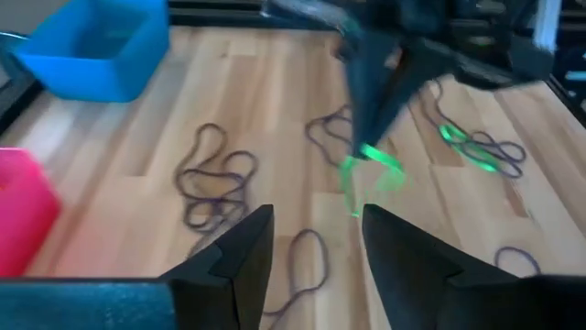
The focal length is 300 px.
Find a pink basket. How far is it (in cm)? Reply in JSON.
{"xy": [29, 202], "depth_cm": 24.4}
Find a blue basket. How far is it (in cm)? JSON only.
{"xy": [103, 74], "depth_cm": 34.7}
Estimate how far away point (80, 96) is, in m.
0.380
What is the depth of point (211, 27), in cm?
51.6
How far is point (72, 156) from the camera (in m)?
0.330
